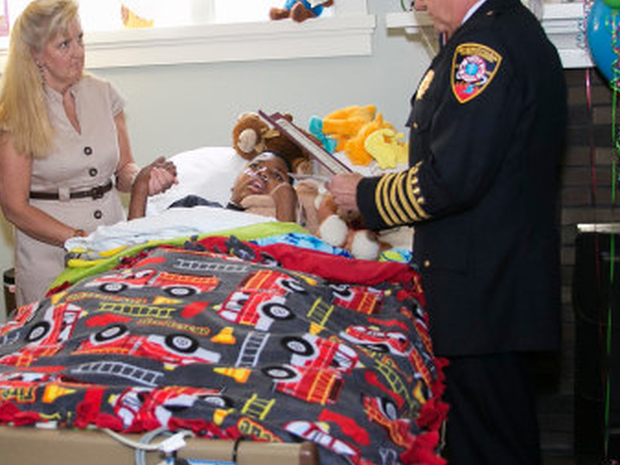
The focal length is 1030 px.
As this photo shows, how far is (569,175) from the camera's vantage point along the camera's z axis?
3752 mm

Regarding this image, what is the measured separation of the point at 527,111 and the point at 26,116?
149cm

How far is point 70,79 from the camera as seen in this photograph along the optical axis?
3.09 m

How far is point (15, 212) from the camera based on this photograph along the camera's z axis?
307 cm

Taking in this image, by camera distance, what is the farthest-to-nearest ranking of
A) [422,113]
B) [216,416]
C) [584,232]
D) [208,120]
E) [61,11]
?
[208,120]
[584,232]
[61,11]
[422,113]
[216,416]

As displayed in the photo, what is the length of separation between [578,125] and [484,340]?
1.63 meters

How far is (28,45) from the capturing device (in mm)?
3026

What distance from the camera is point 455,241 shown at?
7.82ft

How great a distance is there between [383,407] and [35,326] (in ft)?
2.48

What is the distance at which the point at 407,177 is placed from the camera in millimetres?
2360

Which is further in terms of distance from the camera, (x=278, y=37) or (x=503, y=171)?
(x=278, y=37)

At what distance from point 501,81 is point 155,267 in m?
0.87

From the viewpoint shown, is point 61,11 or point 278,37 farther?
point 278,37

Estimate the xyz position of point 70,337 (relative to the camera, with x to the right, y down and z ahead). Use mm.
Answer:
(-480, 211, 2027)

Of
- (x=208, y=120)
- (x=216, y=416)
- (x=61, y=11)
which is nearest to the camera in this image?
(x=216, y=416)

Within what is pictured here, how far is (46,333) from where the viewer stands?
82.2 inches

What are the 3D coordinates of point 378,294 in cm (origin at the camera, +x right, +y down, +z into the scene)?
(16, 15, 248)

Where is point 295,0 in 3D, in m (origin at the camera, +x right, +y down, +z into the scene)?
(-0.06, -0.95, 4.21)

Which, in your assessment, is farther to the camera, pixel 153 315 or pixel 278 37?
pixel 278 37

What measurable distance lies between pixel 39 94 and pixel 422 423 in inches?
61.4

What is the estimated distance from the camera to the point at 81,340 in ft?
6.55

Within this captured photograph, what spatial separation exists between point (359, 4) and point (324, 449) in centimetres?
284

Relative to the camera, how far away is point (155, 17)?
4.43m
